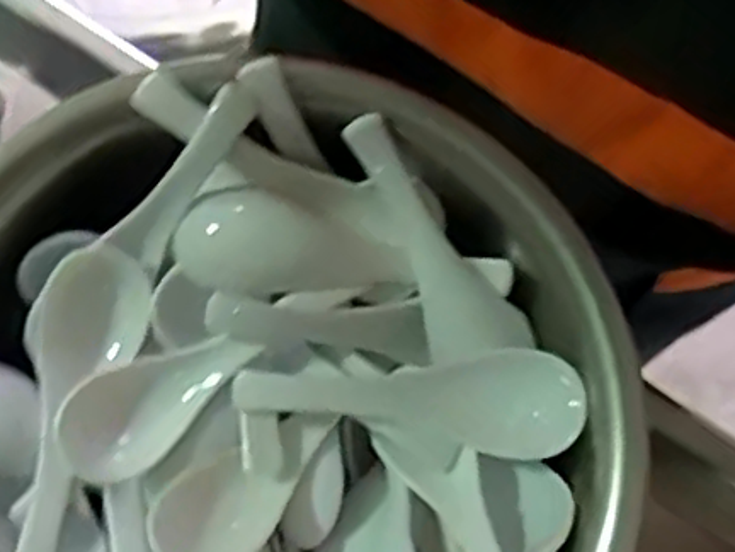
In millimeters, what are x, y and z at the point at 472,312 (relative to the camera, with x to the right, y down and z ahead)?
(37, 13, 350)

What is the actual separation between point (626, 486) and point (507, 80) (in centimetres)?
13.5

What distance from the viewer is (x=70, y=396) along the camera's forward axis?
332mm

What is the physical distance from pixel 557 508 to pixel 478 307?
0.073m

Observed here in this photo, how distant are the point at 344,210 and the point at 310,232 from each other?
0.049 ft

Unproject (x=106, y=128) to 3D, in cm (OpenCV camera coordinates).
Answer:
(-9.1, -5.2, 34.5)

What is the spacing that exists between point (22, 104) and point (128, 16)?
1.707 feet

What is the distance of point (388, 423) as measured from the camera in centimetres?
34.5

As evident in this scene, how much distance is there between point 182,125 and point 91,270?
2.35 inches

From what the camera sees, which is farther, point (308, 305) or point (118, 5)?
point (118, 5)

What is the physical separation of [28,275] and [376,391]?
13.0cm

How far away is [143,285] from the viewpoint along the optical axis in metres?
0.349

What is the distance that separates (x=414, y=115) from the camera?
0.343m

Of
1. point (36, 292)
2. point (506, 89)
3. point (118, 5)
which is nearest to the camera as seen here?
point (506, 89)

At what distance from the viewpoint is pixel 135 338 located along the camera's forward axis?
347mm

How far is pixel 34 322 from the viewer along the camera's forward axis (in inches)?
13.29

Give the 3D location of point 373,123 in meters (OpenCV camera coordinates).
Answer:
(0.002, -0.052, 0.336)

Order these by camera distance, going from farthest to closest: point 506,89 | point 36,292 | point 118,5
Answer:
point 118,5
point 36,292
point 506,89

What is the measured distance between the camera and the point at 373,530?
354 mm

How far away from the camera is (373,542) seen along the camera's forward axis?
1.155ft

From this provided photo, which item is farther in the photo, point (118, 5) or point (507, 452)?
point (118, 5)

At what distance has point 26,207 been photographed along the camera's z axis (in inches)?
13.51
